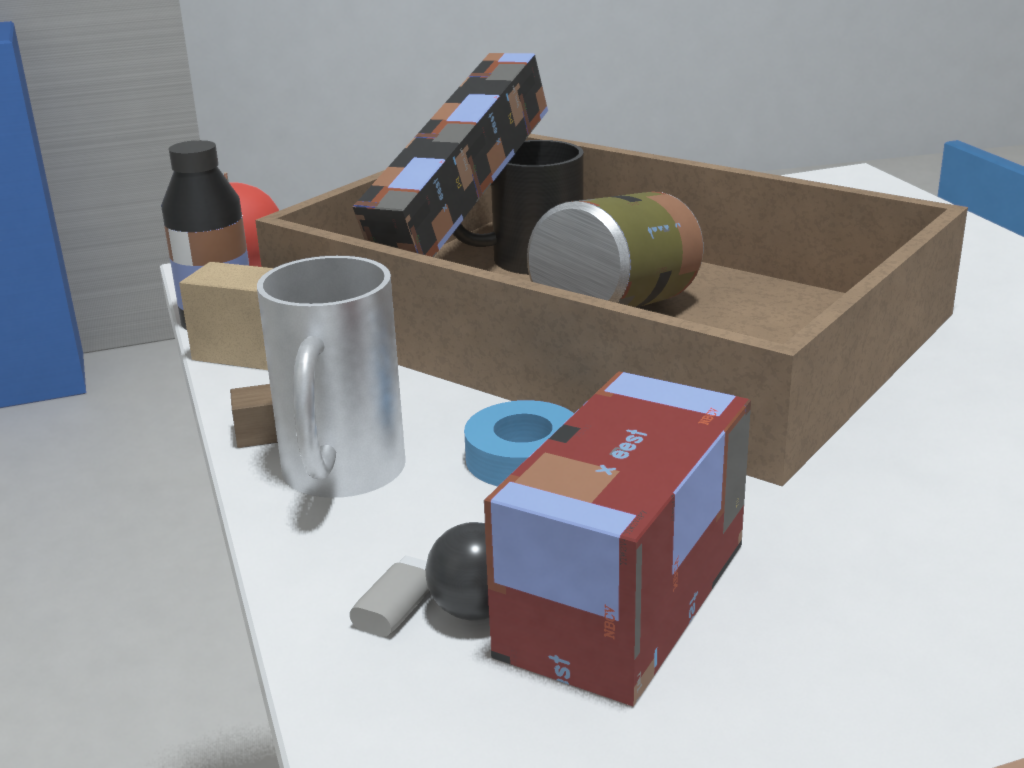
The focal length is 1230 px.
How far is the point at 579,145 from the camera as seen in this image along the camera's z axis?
3.071 feet

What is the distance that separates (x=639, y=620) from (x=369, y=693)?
117mm

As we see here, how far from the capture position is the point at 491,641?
1.690 ft

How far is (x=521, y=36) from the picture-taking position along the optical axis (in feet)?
9.922

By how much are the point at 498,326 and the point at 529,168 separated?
191 mm

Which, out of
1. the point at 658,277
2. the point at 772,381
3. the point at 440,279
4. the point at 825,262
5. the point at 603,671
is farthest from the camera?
the point at 825,262

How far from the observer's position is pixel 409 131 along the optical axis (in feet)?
10.062

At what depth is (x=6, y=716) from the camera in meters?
1.492

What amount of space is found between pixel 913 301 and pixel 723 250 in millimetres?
184

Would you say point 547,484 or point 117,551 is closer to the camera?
point 547,484

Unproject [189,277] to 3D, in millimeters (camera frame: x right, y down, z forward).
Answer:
(-203, -67, 772)

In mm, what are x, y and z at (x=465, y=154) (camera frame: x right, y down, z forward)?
(-31, -152, 814)

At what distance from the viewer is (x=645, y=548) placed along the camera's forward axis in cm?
46.4

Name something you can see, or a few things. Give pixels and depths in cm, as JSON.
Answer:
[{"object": "block", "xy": [253, 416], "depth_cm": 68.0}, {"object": "bottle", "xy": [200, 214], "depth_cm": 79.0}]

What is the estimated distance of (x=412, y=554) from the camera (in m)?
0.590

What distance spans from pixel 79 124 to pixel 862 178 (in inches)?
63.53

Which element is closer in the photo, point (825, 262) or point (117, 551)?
point (825, 262)

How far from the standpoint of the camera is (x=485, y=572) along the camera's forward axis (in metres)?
0.520
